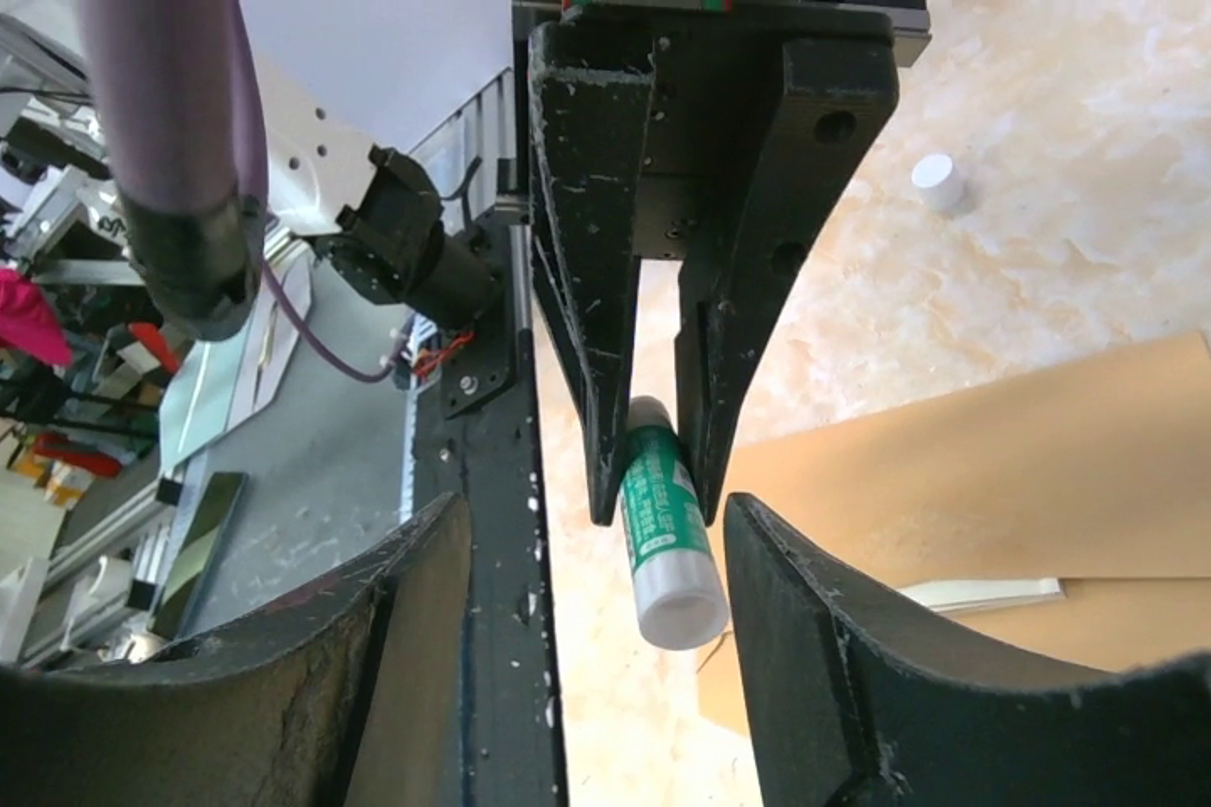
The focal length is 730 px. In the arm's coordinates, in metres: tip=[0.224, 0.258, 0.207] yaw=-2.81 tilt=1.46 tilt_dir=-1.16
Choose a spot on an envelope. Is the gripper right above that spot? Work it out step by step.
Envelope: pixel (1070, 474)
Going straight down, the gripper lands at: (651, 539)
Offset right in the picture ≈ 0.081 m
Offset up in the picture ≈ 0.064 m
Picture right, in the arm's axes = (cos(yaw), sin(yaw)) = (cos(-2.81), sin(-2.81)) = (-0.946, -0.326)
Picture up, in the arm's axes = (-sin(yaw), cos(yaw)) = (0.326, -0.946)
Move = offset right · picture right + offset up · picture up = 0.081 · (-0.946, -0.326) + 0.064 · (0.326, -0.946) = (-0.056, -0.087) m
New position = tip + move = (0.224, 0.258) + (-0.056, -0.087) = (0.168, 0.171) m
Distance to move = √((-0.056)² + (-0.087)²) = 0.103 m
Lined up (within 0.02 m)? 0.103 ≥ 0.02, so no
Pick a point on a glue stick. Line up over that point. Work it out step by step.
Glue stick: pixel (683, 612)
Going straight down, the gripper lands at: (651, 539)
Offset right in the picture ≈ 0.006 m
Offset up in the picture ≈ -0.017 m
Picture right, in the arm's axes = (cos(yaw), sin(yaw)) = (cos(-2.81), sin(-2.81)) = (-0.946, -0.326)
Picture up, in the arm's axes = (-sin(yaw), cos(yaw)) = (0.326, -0.946)
Move = offset right · picture right + offset up · picture up = 0.006 · (-0.946, -0.326) + (-0.017) · (0.326, -0.946) = (-0.011, 0.014) m
New position = tip + move = (0.224, 0.258) + (-0.011, 0.014) = (0.213, 0.272) m
Distance to move = √((-0.011)² + 0.014²) = 0.018 m
Lined up to begin with (within 0.02 m)? 0.018 < 0.02, so yes
